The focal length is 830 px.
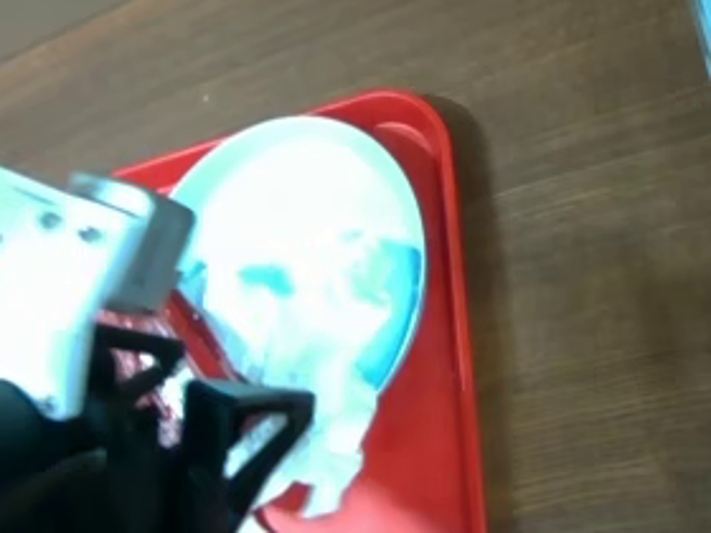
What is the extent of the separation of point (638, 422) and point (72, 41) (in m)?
0.486

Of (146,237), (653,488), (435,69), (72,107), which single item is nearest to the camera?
(146,237)

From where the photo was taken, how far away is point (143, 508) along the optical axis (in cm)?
28.5

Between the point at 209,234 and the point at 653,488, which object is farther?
the point at 209,234

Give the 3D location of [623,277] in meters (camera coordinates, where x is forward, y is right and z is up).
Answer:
(0.360, 0.121, -0.006)

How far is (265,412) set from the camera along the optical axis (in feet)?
1.035

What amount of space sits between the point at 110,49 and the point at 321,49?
18.3 cm

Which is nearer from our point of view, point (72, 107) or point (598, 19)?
point (598, 19)

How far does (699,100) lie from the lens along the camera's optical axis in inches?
14.19

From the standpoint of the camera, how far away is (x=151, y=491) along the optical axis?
11.26 inches

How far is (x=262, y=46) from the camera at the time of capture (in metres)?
0.522

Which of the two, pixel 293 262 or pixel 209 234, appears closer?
pixel 293 262

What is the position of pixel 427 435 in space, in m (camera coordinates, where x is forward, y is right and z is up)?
(0.391, 0.035, -0.078)

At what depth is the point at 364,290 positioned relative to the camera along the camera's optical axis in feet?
1.395

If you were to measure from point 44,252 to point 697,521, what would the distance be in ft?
0.850

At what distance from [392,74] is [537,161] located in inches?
4.28

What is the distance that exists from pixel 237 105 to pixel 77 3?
173 millimetres

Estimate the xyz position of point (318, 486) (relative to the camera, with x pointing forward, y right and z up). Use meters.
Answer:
(0.364, -0.013, -0.092)

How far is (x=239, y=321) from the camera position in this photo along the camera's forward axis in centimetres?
46.1

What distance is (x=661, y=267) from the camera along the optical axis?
352mm

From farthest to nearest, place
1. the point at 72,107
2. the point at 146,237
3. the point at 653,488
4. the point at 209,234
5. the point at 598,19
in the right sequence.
the point at 72,107
the point at 209,234
the point at 598,19
the point at 653,488
the point at 146,237

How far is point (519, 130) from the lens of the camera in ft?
1.340

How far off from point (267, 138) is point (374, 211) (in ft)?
0.273
